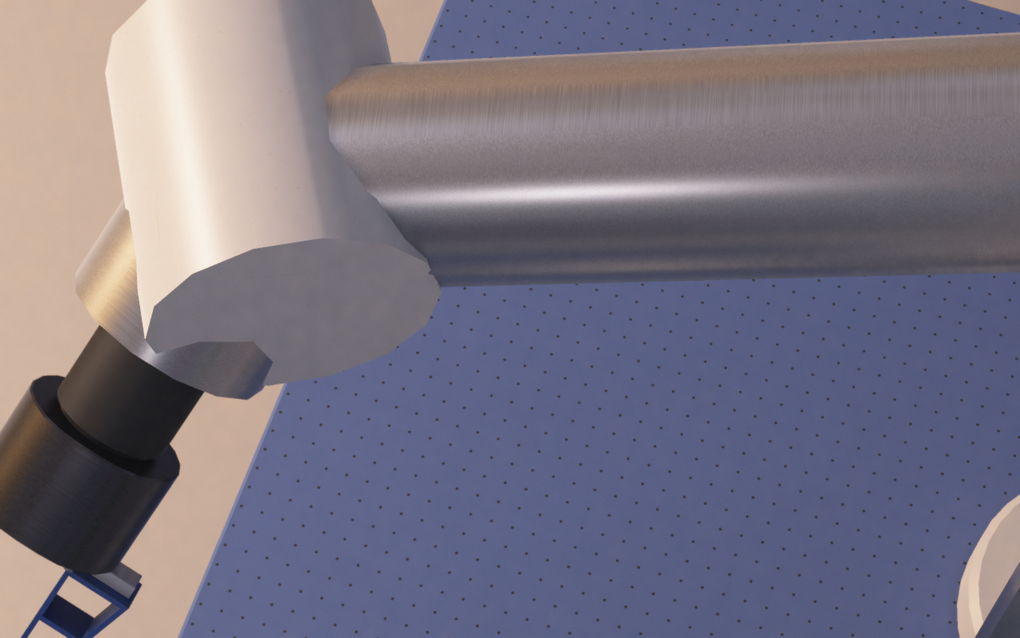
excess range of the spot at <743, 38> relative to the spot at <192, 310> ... 48.8 cm.
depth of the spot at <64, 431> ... 85.8 cm.
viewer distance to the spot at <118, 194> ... 211.6 cm.
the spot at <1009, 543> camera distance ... 112.6 cm.
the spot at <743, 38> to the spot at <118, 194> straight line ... 94.8 cm.
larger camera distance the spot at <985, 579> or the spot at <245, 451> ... The spot at <245, 451>.
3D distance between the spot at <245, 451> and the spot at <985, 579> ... 99.4 cm.
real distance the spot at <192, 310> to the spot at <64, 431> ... 8.3 cm.
